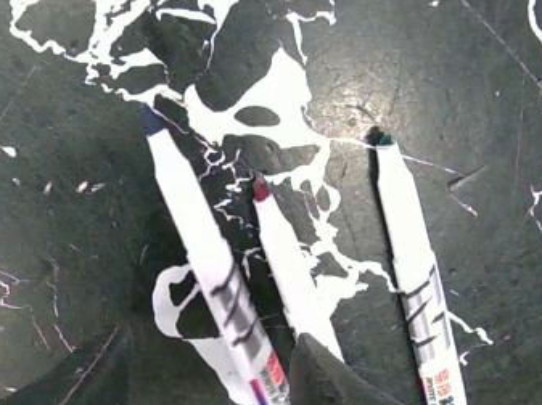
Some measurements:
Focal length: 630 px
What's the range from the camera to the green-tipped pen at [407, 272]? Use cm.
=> Estimated at 15.3 cm.
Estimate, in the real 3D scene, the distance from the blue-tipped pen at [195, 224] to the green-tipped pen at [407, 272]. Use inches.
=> My estimate is 2.0 in.
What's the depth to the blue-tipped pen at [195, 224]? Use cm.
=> The depth is 14.9 cm.
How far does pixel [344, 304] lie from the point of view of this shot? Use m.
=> Its depth is about 0.162 m.
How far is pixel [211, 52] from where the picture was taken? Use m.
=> It's about 0.138 m away.
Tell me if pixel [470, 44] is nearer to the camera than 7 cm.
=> nope
